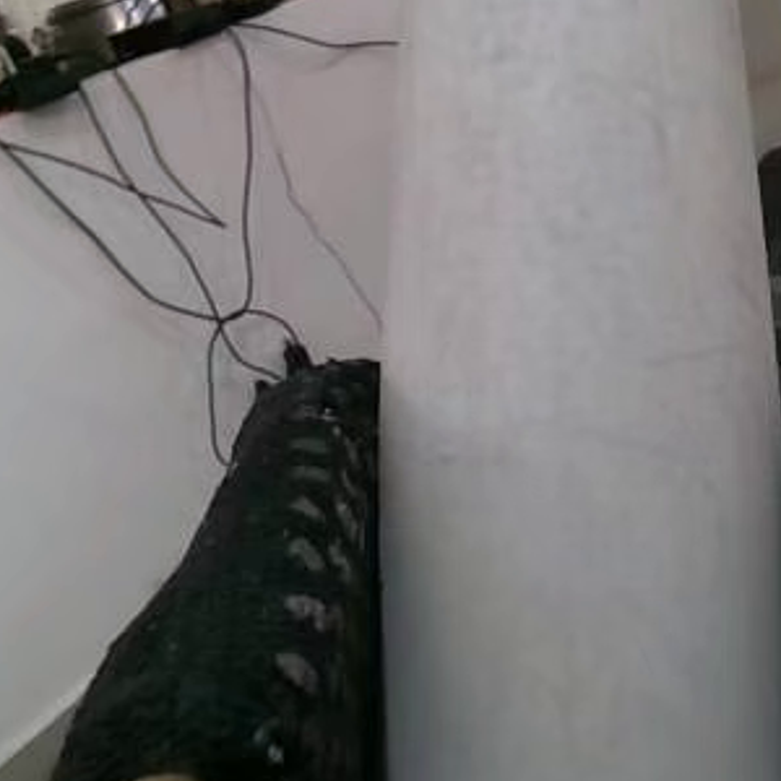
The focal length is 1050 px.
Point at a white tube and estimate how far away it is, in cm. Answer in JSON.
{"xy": [602, 771], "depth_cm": 6.9}
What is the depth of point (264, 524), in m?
0.070
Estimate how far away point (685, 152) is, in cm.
8.1
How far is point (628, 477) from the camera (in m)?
0.073
